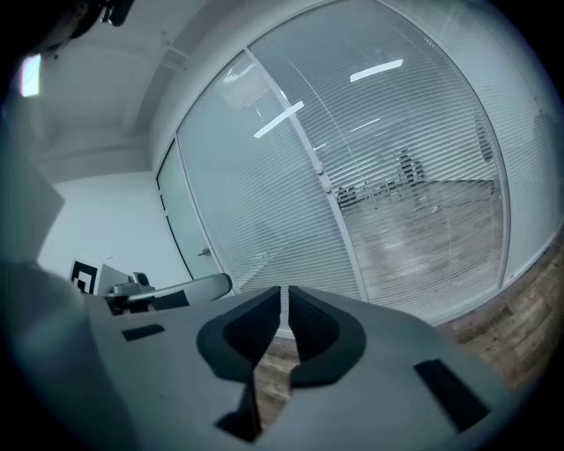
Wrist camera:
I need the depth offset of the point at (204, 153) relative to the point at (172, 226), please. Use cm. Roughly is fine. -77 centimeters.
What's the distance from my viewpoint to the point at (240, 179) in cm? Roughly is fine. 93 centimeters.
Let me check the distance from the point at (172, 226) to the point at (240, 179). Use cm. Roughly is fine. 178 centimeters.
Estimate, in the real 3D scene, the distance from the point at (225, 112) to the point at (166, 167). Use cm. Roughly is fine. 146 centimeters.
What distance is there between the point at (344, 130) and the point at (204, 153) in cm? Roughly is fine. 115 centimeters.
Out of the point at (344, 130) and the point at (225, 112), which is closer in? The point at (344, 130).
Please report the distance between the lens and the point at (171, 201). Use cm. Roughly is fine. 163 centimeters.
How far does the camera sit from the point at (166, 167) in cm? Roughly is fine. 154 centimeters.
